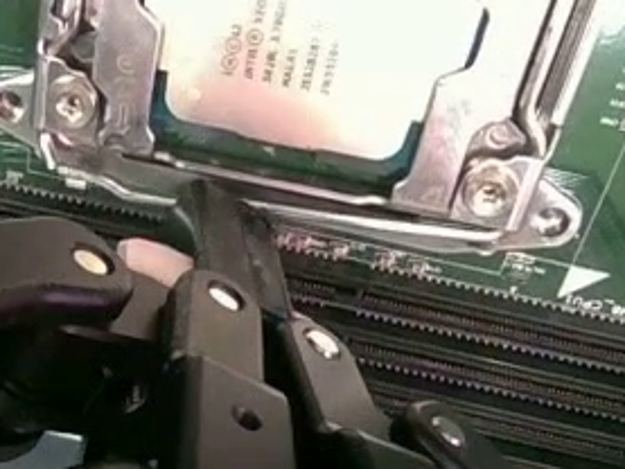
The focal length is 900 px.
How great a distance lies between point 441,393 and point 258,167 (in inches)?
2.29

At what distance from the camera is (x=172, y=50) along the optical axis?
0.464 feet

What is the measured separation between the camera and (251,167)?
151 mm

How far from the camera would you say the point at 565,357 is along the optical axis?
0.17 meters

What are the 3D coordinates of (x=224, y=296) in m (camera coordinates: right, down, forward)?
(-0.012, 0.008, 0.119)

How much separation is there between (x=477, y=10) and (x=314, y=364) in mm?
58

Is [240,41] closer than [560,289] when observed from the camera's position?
Yes

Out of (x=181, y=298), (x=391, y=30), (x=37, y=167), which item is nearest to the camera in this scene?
(x=181, y=298)

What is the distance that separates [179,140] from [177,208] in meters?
0.01

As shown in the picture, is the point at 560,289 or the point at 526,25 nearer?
the point at 526,25

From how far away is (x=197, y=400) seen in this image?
0.09 m

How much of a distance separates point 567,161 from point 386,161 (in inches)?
1.18

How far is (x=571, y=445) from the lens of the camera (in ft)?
0.59

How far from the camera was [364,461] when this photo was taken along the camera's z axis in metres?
0.10

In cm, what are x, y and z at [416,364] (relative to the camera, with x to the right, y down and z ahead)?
(1.9, 2.5, 17.3)

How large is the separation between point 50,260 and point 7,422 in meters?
0.02

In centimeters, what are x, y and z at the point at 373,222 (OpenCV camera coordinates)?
(1.0, -0.2, 15.8)

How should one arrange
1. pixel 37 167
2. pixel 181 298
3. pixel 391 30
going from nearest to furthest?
pixel 181 298 < pixel 391 30 < pixel 37 167

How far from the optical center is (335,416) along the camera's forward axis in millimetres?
110

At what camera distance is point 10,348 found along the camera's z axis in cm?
9.9

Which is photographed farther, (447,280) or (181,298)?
(447,280)

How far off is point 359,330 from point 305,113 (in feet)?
0.15

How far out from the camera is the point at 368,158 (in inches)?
5.88
